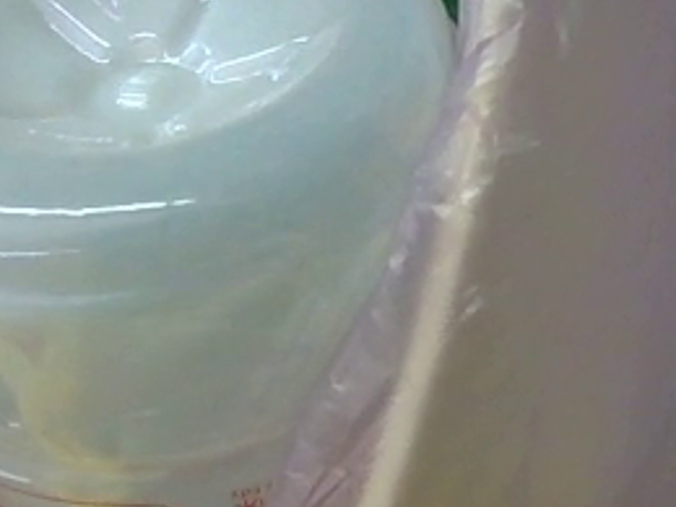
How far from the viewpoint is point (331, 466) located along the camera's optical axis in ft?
0.27

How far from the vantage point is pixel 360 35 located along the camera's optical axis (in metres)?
0.10

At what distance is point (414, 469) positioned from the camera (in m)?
0.08

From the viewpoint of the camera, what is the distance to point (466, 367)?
0.265ft

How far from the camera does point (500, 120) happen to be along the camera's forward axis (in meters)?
0.08

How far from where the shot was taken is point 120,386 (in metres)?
0.10

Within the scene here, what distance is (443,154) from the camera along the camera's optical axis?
0.08 metres

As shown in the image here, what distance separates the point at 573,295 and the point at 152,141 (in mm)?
40

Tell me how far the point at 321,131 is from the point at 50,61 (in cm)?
3.0

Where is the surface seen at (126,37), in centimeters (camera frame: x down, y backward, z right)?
(-2.2, -10.3, -2.1)

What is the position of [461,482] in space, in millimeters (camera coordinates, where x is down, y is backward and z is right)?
(18, -82, 10)

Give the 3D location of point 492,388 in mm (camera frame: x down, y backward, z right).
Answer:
(11, -83, 12)

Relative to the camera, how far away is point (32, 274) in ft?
0.30

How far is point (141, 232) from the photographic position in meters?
0.09

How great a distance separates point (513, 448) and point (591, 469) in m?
0.01

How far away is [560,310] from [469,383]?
0.036ft

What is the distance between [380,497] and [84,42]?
5.5 centimetres

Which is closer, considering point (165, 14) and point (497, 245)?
point (497, 245)
